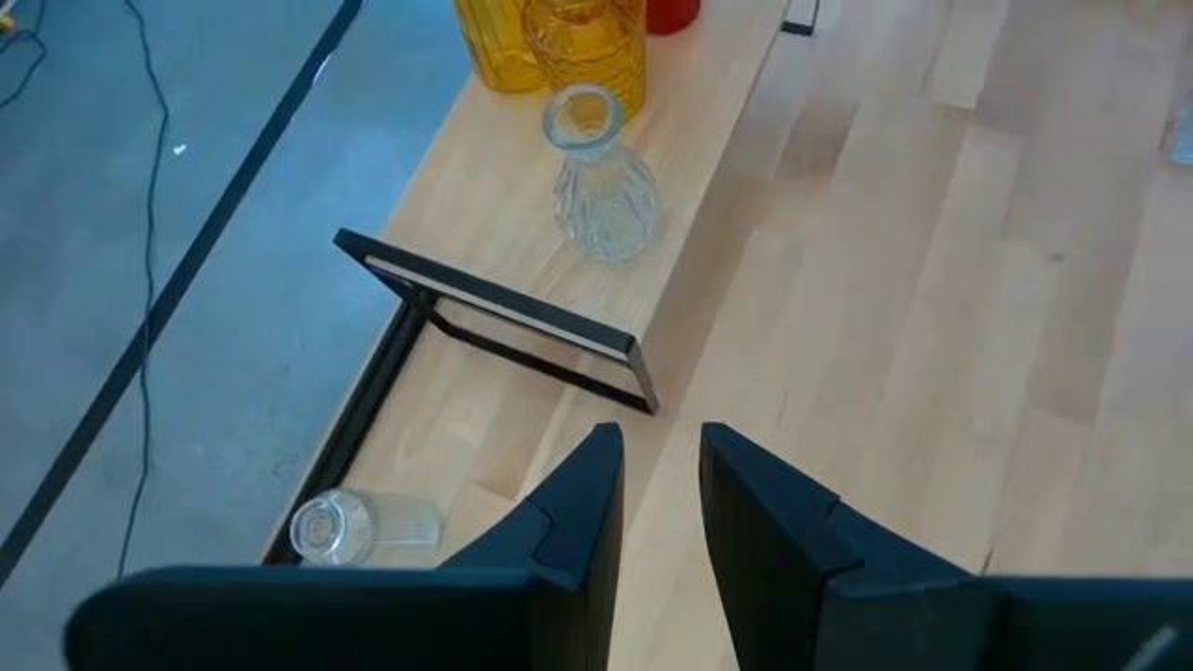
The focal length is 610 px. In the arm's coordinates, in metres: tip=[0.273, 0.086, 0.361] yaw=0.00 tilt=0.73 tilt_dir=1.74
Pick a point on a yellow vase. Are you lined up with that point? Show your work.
Yellow vase: pixel (504, 64)
Where the gripper would land if lowered straight down: (691, 541)
Gap right in the image ≈ -0.103 m
Gap up in the image ≈ 0.286 m
Image right, in the arm's axes = (cos(yaw), sin(yaw)) = (cos(0.00), sin(0.00)) = (1.000, 0.000)
Image up, in the arm's axes = (-sin(yaw), cos(yaw)) = (0.000, 1.000)
Move = gap right × image right + gap up × image up = -0.103 × (1.000, 0.000) + 0.286 × (0.000, 1.000) = (-0.103, 0.286) m
Target = tip + move = (0.273, 0.086) + (-0.103, 0.286) = (0.170, 0.372) m
Length of the move = √((-0.103)² + 0.286²) = 0.304 m
Lined up (within 0.02 m)? 0.304 ≥ 0.02, so no
